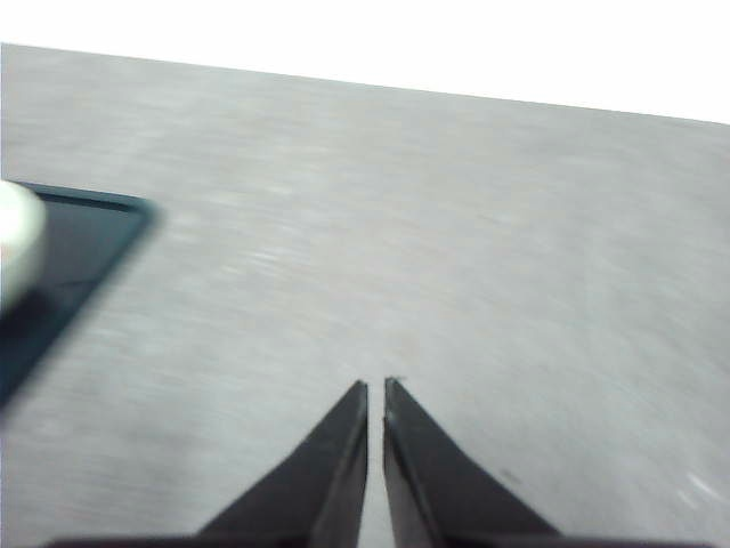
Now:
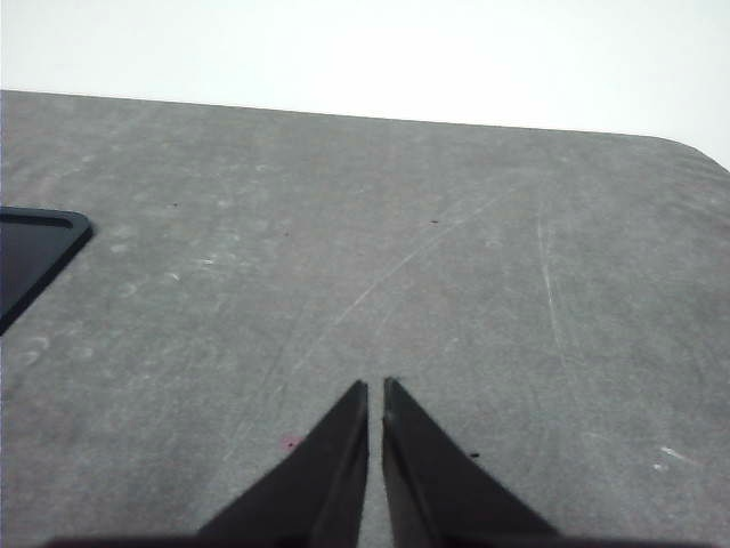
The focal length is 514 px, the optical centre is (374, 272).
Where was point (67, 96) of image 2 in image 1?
[132, 63]
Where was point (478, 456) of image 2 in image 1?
[508, 474]
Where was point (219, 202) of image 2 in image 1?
[276, 189]
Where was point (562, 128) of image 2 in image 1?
[629, 110]
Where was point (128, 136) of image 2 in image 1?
[189, 111]
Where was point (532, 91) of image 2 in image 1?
[599, 70]
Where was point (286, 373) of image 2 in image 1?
[332, 377]
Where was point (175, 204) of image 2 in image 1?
[233, 190]
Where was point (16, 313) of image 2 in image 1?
[91, 301]
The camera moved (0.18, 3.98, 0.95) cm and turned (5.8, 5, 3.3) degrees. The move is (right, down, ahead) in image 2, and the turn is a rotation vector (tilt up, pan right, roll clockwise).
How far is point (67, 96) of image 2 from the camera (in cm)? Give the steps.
In image 1: (132, 63)
Lens distortion: small
Corrected for the turn = (132, 63) rotated by (-5.8, -5, -3.3) degrees = (74, 129)
Parallax in y = 129 − 96 = 33 px
Pixels from centre = 129 − 272 = -143 px
Depth = (focal length × move down − pixels from centre × move ahead) / parallax = (514 × 3.98 − (-143) × 0.95) / 33 = (2045.72 − (-135.85)) / 33 = 2181.57 / 33 = 66.1 cm
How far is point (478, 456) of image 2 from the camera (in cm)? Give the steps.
In image 1: (508, 474)
Lens distortion: small
Corrected for the turn = (508, 474) rotated by (-5.8, -5, -3.3) degrees = (479, 525)
Parallax in y = 525 − 456 = 69 px
Pixels from centre = 525 − 272 = 253 px
Depth = (focal length × move down − pixels from centre × move ahead) / parallax = (514 × 3.98 − 253 × 0.95) / 69 = (2045.72 − 240.35) / 69 = 1805.37 / 69 = 26.2 cm
